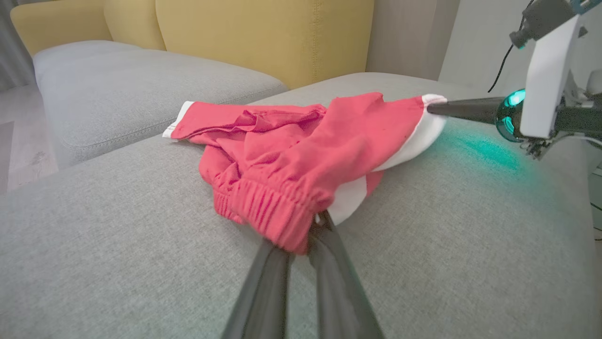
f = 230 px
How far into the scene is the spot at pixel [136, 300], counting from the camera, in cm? 13.0
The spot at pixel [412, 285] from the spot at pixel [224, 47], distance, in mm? 1000
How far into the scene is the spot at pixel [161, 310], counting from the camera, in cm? 12.6
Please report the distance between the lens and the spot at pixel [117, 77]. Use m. 0.632
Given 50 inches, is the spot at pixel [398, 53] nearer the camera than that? yes
